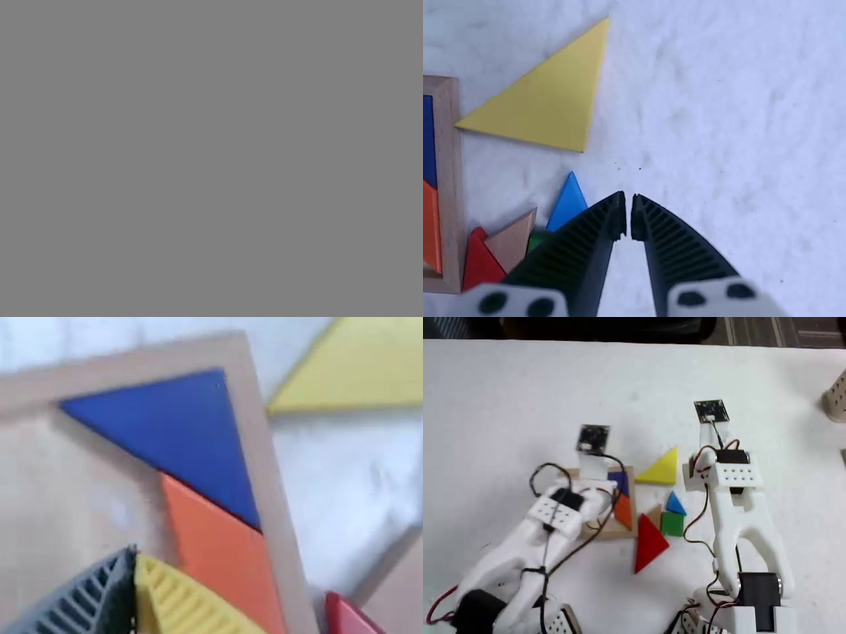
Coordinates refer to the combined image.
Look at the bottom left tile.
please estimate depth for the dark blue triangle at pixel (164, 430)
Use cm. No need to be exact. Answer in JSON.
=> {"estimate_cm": 13}
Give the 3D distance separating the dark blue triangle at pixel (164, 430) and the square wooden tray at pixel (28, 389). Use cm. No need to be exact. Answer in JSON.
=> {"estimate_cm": 4}
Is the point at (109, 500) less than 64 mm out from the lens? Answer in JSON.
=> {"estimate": false}
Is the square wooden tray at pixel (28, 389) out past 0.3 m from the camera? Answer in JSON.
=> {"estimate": false}
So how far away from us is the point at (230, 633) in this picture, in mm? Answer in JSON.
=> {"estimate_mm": 99}
